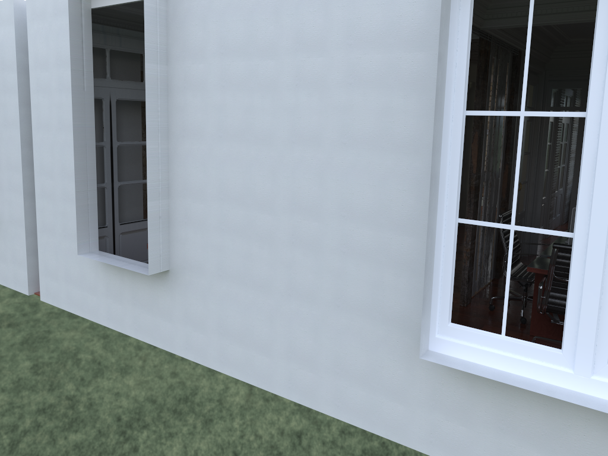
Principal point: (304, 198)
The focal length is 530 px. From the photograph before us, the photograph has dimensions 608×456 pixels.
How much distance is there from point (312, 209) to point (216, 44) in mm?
1364

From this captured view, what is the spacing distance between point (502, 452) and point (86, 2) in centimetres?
444

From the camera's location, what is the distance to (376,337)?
10.4 ft

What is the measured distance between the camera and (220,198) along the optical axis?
3.80 metres

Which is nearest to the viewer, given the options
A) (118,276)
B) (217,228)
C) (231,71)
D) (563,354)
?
(563,354)

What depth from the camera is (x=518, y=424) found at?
2741mm

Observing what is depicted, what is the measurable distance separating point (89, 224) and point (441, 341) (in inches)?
128

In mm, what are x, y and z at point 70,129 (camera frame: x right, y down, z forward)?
(-2125, -628, 4794)

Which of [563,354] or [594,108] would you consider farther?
[563,354]

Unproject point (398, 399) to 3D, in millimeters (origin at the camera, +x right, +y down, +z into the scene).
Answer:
(565, 1196, 3134)

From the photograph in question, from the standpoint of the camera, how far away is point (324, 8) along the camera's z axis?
3.15 m

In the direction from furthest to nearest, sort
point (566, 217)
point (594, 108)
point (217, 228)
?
point (566, 217) → point (217, 228) → point (594, 108)

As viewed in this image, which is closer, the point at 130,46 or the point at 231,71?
the point at 231,71

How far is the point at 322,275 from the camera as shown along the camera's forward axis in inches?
132

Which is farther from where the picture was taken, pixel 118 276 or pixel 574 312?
pixel 118 276

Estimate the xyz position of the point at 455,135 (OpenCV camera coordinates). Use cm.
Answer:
(76, -32, 265)

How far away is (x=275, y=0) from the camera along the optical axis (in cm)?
334

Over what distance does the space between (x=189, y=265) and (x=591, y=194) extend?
2823mm

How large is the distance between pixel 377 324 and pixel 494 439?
0.86 m

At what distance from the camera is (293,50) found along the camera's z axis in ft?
10.8

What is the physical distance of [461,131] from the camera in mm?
2633

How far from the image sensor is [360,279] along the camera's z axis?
320 centimetres

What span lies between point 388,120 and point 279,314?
1521mm
